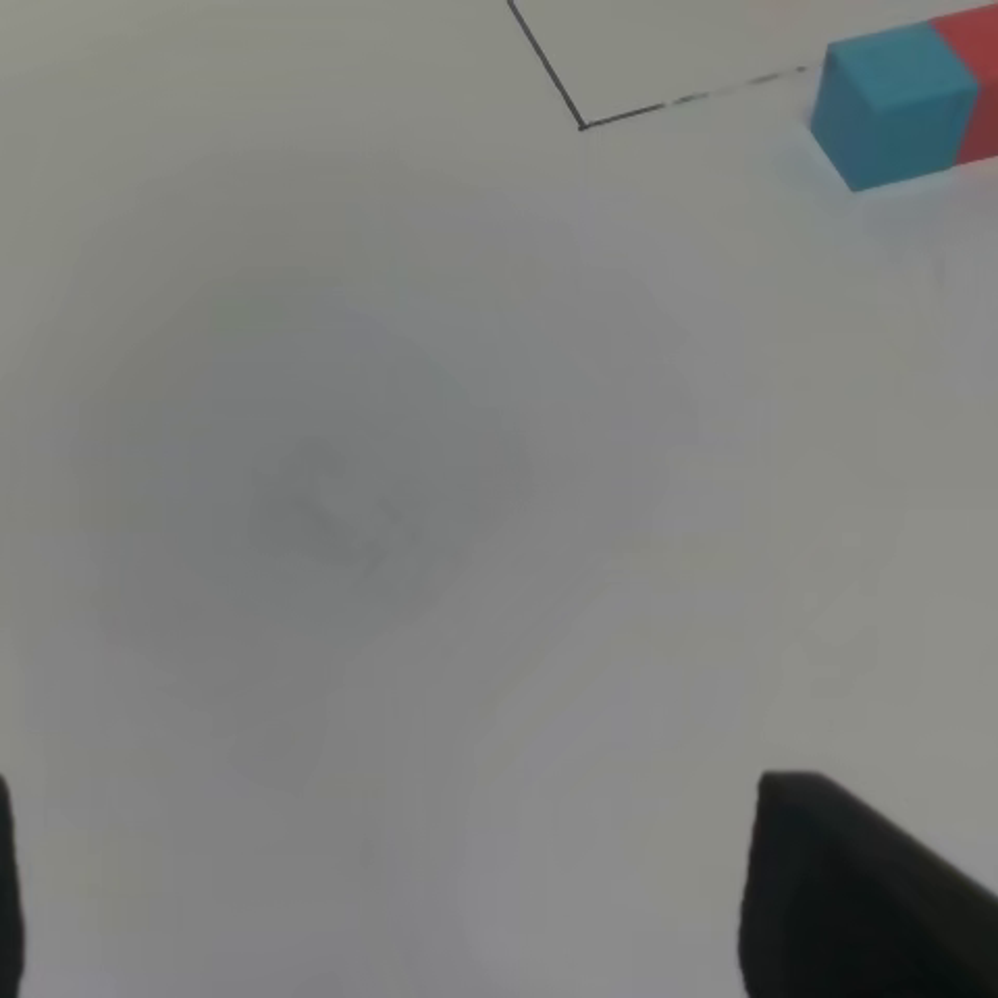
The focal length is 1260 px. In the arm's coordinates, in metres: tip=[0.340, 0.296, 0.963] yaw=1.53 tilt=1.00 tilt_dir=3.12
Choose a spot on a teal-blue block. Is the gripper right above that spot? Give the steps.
Teal-blue block: pixel (903, 102)
Going straight down, the gripper lands: below the picture
Offset right in the picture: about 0.175 m
Offset up in the picture: about 0.301 m
Picture right, in the arm's axes = (cos(yaw), sin(yaw)) = (cos(1.53), sin(1.53)) = (0.041, 0.999)
Picture up, in the arm's axes = (-sin(yaw), cos(yaw)) = (-0.999, 0.041)
Move = offset right * picture right + offset up * picture up = 0.175 * (0.041, 0.999) + 0.301 * (-0.999, 0.041) = (-0.294, 0.187) m
Goal = tip + move = (0.340, 0.296) + (-0.294, 0.187) = (0.046, 0.483) m
Length of the move = sqrt((-0.294)^2 + 0.187^2) = 0.348 m
Lined up (within 0.02 m)? 0.348 >= 0.02, so no
